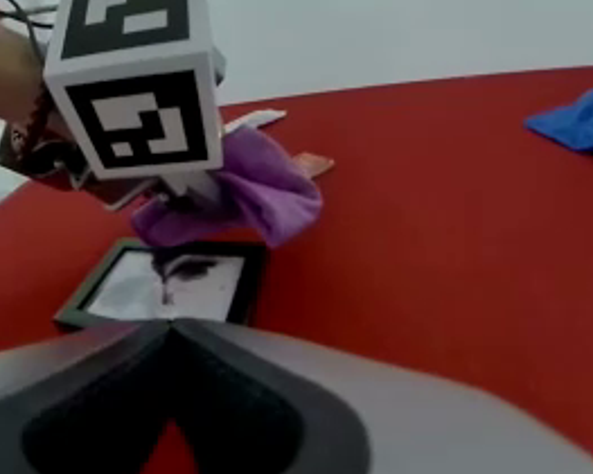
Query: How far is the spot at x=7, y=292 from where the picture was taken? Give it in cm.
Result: Roughly 26.6 centimetres.
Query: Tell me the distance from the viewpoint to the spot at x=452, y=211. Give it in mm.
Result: It's 339 millimetres away.
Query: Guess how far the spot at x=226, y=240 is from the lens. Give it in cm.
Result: Roughly 33.0 centimetres from the viewpoint.
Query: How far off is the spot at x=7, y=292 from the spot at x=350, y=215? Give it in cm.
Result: About 35.3 centimetres, straight-line.
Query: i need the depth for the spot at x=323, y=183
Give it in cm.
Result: Maybe 39.8 centimetres.
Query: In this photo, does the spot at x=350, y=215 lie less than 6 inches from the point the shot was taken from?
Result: no
